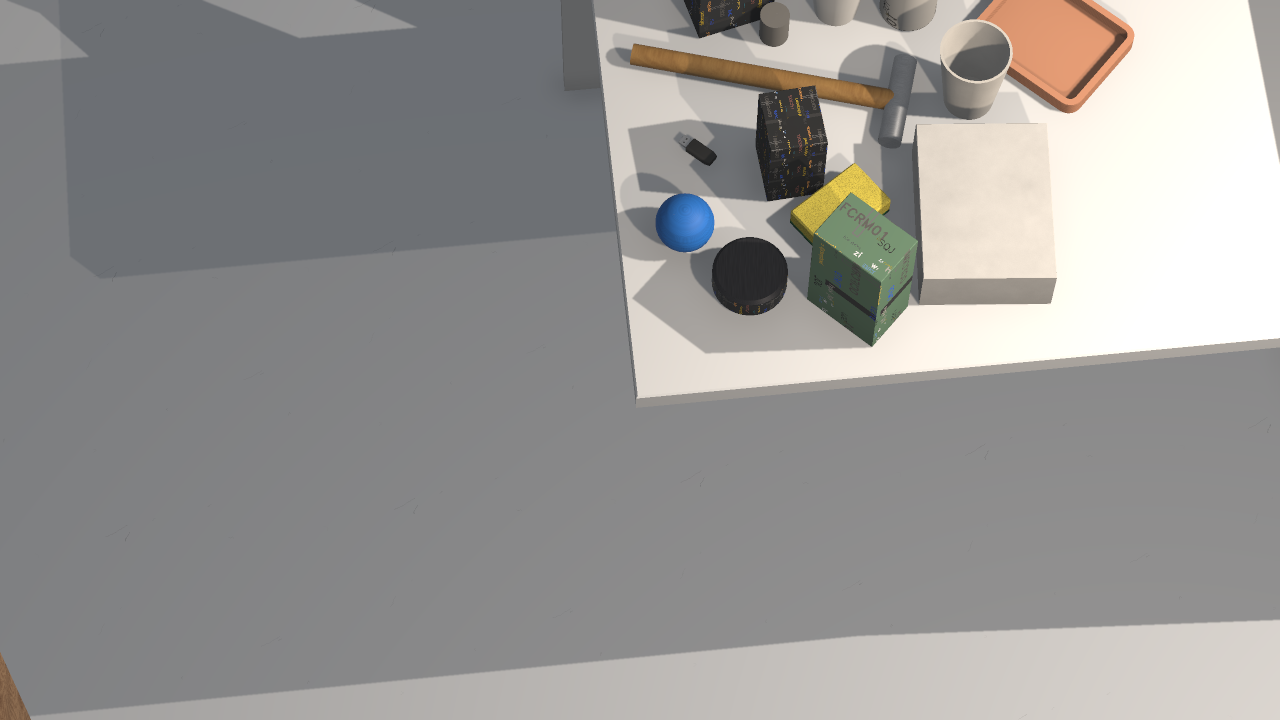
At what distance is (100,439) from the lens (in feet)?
16.894

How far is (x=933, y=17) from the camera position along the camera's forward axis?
434.1cm

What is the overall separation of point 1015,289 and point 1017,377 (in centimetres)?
104.2

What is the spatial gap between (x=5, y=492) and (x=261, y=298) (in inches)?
17.67

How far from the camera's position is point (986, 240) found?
4.150 m

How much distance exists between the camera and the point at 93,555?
5.079 m

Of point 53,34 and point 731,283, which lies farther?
point 53,34

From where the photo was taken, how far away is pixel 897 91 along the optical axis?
14.029ft

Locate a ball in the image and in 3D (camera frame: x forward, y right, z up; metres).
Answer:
[684, 222], at (4.166, 0.050, 0.154)

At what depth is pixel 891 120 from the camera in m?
4.261

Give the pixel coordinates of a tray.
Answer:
[1061,46]

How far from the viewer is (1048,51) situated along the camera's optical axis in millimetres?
4324

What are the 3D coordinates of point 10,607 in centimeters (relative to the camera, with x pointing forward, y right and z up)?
(504.8, -85.2, -33.5)

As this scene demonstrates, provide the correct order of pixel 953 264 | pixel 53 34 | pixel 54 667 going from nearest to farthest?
pixel 953 264
pixel 54 667
pixel 53 34

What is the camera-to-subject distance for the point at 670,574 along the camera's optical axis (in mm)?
5069

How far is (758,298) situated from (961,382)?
1080mm

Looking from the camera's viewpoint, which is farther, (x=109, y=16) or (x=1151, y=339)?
(x=109, y=16)

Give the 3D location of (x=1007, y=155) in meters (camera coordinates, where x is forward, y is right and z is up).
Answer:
(4.194, 0.413, 0.230)

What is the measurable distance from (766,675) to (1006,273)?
1.046 m
